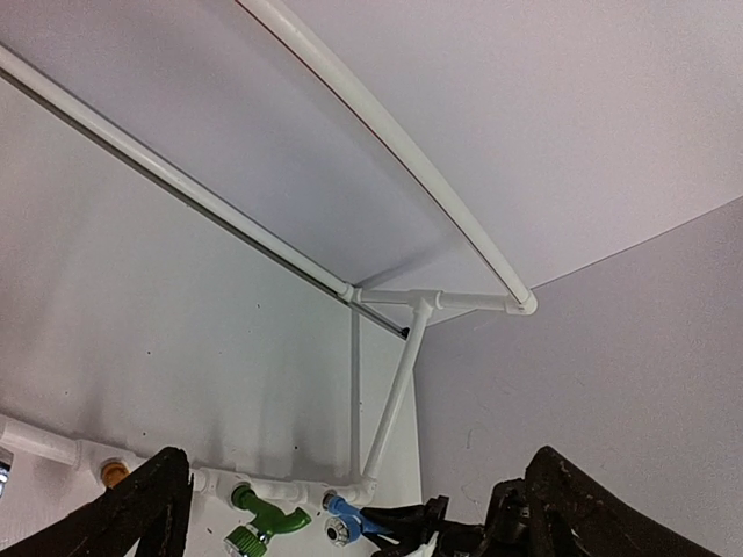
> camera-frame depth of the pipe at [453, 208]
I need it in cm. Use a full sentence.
The distance from the camera to the pipe at [453, 208] is 39.7 centimeters.
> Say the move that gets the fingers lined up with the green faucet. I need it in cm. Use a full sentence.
For the TCP to aim directly at the green faucet, the required in-plane correction is 10.7 centimeters left and 27.1 centimeters down.
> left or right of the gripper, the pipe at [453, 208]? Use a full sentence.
Relative to the gripper, the pipe at [453, 208] is on the right.
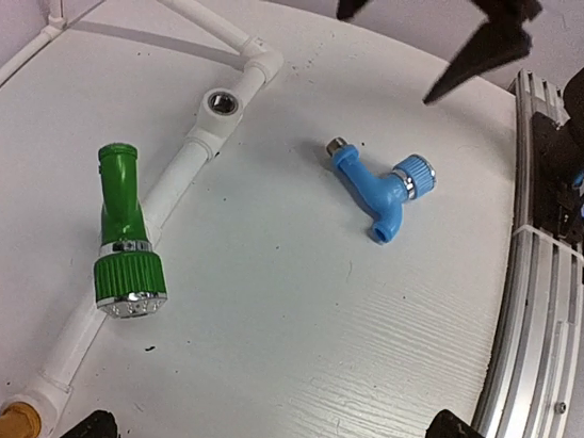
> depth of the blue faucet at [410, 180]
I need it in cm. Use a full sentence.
The distance from the camera to the blue faucet at [410, 180] is 30.9 centimeters.
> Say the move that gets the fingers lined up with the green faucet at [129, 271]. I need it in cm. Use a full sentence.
For the TCP to aim directly at the green faucet at [129, 271], the required in-plane correction is 7.3 centimeters left and 0.4 centimeters up.
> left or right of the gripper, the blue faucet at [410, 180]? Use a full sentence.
Relative to the gripper, the blue faucet at [410, 180] is on the right.
